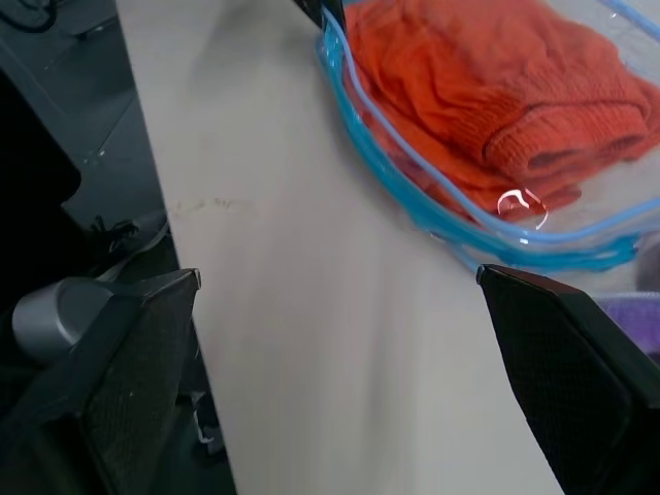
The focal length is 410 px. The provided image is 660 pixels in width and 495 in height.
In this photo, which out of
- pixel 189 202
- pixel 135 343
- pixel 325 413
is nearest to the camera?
pixel 135 343

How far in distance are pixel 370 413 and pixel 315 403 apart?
0.087 feet

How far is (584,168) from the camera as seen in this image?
216 millimetres

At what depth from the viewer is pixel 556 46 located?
0.229 meters

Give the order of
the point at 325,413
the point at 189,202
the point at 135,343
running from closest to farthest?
the point at 135,343
the point at 325,413
the point at 189,202

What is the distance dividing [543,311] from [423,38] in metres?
0.222

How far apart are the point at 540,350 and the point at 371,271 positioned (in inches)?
5.87

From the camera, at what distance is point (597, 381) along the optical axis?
61mm

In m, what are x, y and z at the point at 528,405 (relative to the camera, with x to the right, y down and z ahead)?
(0.040, 0.031, 0.078)

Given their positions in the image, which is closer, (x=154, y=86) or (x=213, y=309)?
(x=213, y=309)

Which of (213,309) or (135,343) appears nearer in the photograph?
(135,343)

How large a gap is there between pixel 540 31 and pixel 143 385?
27.8 cm

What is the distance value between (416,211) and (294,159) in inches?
3.82

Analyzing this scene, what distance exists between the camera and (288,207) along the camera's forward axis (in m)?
0.252

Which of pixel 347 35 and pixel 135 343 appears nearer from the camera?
pixel 135 343

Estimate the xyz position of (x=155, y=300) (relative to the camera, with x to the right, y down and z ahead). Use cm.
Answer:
(-3.2, 1.0, 7.6)

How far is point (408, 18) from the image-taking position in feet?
0.838

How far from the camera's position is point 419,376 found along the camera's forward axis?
192 millimetres

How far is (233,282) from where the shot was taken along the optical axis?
23.2cm

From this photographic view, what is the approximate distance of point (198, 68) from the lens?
0.334 m

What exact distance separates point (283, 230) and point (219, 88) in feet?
0.485

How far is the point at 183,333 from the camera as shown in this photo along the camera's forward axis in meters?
0.091

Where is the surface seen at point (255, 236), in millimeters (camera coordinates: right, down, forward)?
(-41, -5, 246)
